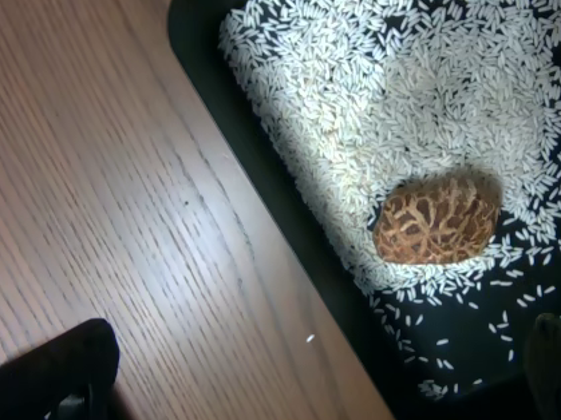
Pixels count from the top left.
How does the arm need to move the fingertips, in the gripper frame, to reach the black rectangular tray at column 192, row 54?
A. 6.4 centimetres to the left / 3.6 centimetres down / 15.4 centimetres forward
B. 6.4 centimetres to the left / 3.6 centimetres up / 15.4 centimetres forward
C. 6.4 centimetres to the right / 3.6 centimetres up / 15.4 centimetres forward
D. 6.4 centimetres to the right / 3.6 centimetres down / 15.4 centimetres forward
B.

